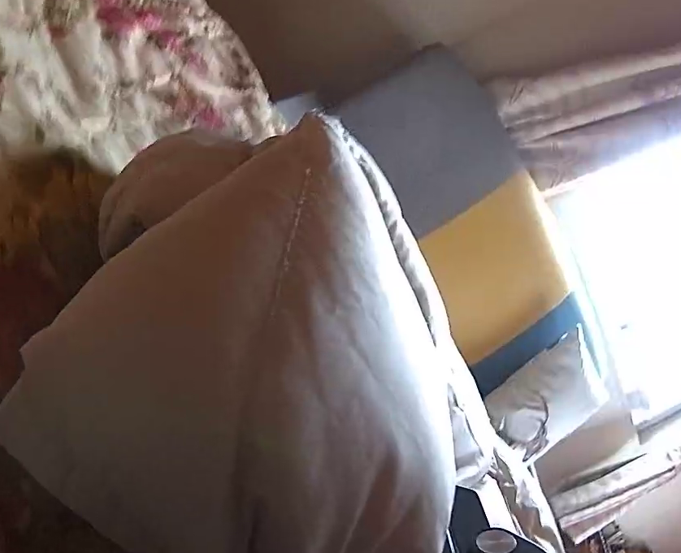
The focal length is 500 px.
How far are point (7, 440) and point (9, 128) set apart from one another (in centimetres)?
17.6

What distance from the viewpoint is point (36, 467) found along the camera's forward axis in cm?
7.6

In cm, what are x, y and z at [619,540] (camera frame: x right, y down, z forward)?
(141.9, 130.2, 200.3)

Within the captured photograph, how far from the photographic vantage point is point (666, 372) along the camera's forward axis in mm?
1774

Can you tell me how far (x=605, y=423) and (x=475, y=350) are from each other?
0.961m

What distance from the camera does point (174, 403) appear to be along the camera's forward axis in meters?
0.073

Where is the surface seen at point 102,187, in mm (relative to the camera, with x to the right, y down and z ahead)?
(-124, -49, 241)

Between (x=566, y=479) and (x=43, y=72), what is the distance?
7.332 ft

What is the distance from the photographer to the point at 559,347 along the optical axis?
1298mm

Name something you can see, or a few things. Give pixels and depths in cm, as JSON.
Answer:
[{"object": "padded coat", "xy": [266, 385], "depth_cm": 7.3}]

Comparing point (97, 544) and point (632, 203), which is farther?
point (632, 203)

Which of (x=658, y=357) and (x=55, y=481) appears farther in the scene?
(x=658, y=357)

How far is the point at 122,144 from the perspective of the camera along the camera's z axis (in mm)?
274

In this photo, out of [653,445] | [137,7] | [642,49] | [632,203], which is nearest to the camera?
[137,7]

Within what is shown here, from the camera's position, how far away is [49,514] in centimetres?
13.1

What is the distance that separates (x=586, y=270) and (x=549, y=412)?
61.1 centimetres

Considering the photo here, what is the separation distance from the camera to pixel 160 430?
0.237 ft

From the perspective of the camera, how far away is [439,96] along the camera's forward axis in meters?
1.162
